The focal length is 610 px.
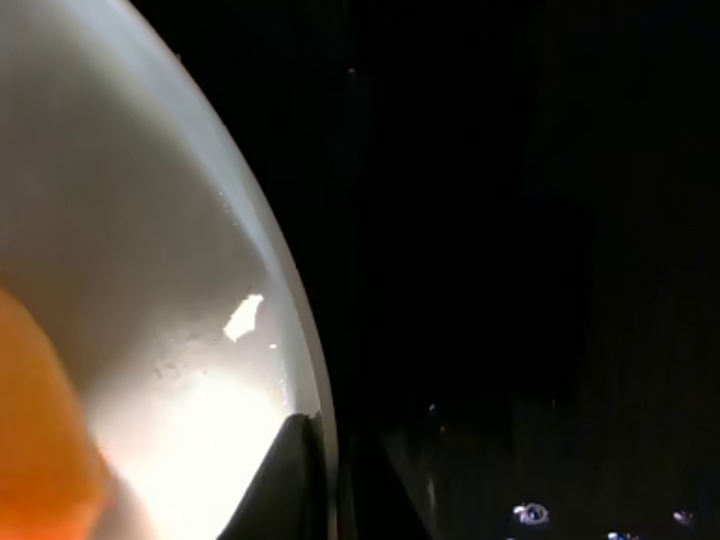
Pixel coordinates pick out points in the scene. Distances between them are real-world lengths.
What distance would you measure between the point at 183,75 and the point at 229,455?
6.3 cm

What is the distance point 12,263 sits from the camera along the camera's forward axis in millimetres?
99

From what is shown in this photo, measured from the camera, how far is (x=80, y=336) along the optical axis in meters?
0.101

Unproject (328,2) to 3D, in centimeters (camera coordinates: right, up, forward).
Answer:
(-0.4, 3.7, 8.2)

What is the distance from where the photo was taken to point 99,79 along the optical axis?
0.088m

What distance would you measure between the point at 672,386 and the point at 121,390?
0.090 m

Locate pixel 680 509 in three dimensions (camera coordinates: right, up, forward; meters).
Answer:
(0.052, -0.039, 0.103)

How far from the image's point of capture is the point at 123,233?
3.80 inches

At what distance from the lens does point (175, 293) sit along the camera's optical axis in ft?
0.323

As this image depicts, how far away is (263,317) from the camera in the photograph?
9.7cm

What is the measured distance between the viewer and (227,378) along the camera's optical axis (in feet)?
0.328

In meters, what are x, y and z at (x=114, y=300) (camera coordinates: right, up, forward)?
(-0.042, -0.005, 0.100)

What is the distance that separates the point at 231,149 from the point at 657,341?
71mm

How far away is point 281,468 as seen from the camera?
0.074 metres

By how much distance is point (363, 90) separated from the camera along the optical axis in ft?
0.280

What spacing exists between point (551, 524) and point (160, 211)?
3.29 inches

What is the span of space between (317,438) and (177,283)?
1.32 inches

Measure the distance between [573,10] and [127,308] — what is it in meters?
0.081
